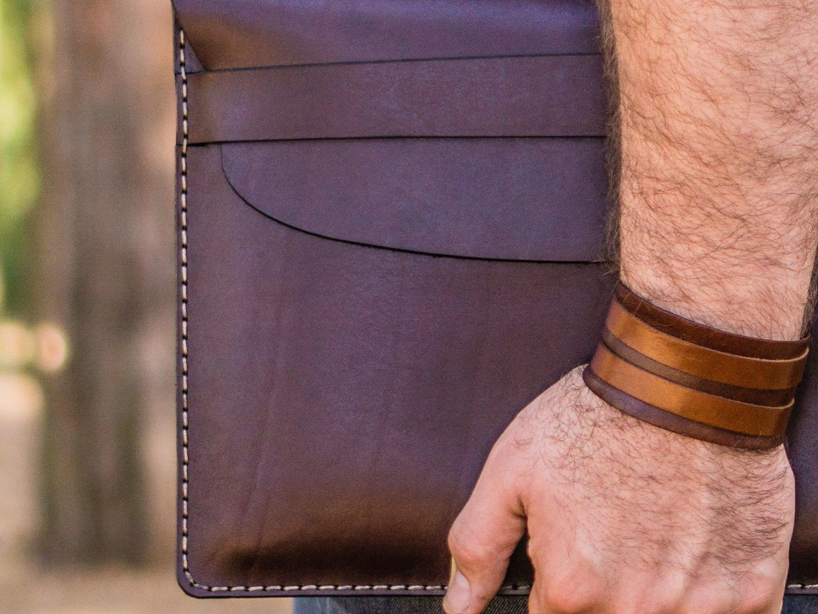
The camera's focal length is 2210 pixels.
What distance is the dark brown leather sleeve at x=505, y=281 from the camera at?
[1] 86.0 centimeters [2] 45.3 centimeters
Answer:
1
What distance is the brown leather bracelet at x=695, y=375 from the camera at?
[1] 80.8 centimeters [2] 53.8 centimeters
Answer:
1
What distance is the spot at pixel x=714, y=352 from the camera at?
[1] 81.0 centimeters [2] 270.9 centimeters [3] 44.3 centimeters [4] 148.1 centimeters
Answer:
1
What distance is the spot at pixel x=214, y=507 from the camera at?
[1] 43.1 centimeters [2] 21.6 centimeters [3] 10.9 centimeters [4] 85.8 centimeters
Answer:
4
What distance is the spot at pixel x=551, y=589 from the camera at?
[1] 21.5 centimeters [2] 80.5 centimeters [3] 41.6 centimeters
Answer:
2
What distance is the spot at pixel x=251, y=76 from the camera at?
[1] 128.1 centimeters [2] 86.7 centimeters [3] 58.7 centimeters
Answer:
2
